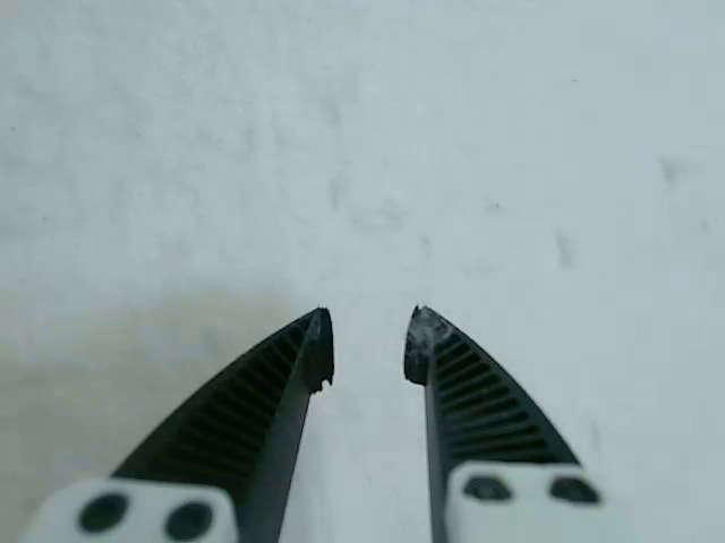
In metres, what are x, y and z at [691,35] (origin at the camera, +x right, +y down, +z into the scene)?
(0.181, -0.135, 0.291)

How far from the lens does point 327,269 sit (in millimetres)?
180

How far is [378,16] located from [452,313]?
128 millimetres

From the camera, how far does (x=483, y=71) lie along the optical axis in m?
0.228

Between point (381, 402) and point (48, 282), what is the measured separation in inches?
4.37

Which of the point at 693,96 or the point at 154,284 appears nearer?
the point at 154,284

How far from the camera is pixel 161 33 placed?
0.185 m

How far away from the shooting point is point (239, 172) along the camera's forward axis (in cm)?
17.7

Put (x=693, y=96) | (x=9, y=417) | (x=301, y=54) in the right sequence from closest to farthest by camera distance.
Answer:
1. (x=9, y=417)
2. (x=301, y=54)
3. (x=693, y=96)

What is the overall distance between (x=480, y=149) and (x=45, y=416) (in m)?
0.181

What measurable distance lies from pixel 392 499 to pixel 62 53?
186 mm

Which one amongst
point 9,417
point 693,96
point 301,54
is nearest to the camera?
point 9,417

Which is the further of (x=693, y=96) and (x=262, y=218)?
(x=693, y=96)

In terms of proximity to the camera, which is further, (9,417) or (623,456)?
(623,456)

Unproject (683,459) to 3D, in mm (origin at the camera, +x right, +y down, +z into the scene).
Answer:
(129, 79, 214)

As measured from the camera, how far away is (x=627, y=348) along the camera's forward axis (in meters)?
0.217

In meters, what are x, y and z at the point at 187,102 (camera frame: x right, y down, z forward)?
(-0.066, -0.060, 0.182)

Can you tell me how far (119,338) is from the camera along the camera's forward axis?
0.157m

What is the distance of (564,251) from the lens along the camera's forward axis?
21.7cm

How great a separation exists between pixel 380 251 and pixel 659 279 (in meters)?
0.136

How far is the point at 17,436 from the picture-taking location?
0.139 metres

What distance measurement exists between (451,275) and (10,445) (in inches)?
5.84

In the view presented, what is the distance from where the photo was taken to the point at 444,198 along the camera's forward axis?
0.203 metres
